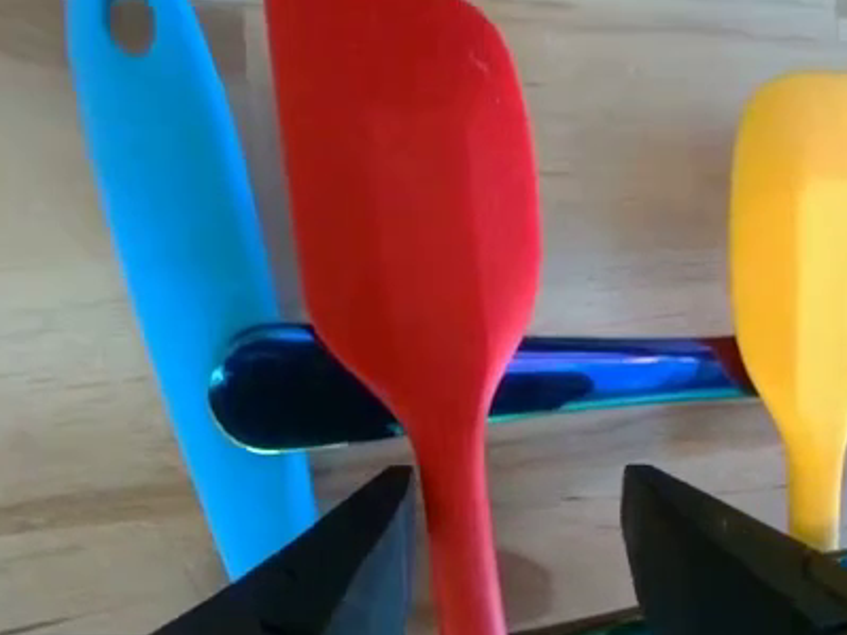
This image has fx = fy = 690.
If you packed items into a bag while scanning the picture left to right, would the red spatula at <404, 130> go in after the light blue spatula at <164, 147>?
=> Yes.
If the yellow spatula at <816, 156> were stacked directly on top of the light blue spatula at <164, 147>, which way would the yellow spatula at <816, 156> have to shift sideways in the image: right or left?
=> Left.
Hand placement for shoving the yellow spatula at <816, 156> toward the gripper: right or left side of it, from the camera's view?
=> Right.
